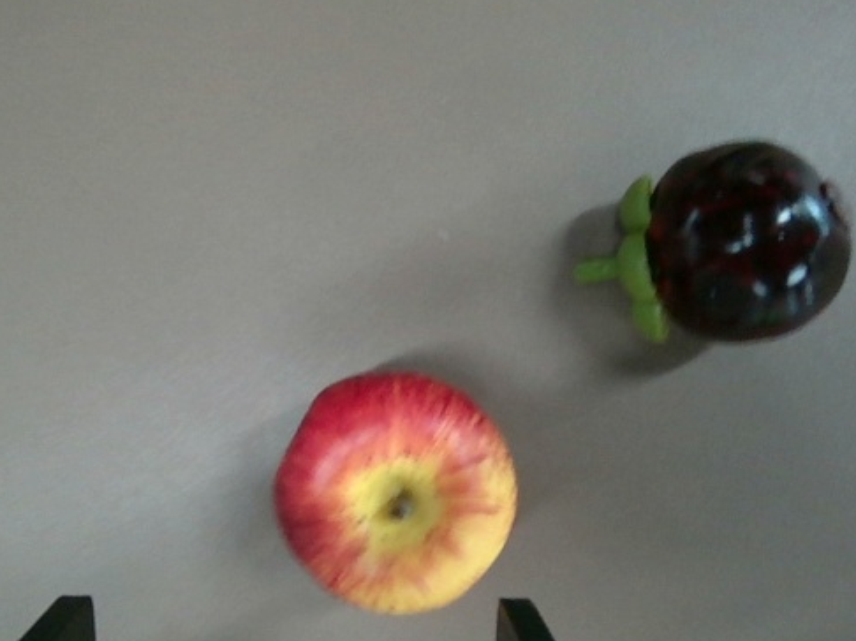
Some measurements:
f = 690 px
Treated as a south-up map, would the apple located at [397, 476] lie to the north of the dark purple round fruit located at [749, 229]?
(A) yes
(B) no
A
If the photo is rotated 90 degrees clockwise, which ends up farther left: the apple located at [397, 476] or the dark purple round fruit located at [749, 229]?
(A) the dark purple round fruit
(B) the apple
B
Suppose the dark purple round fruit located at [749, 229] is pushed on its right side, camera view. Does it slide toward the apple located at [397, 476]?
(A) no
(B) yes
B
If an outpainting tool extended the scene outward past the dark purple round fruit located at [749, 229], away from the apple located at [397, 476], which border would grow, right or left?
(A) right
(B) left
A
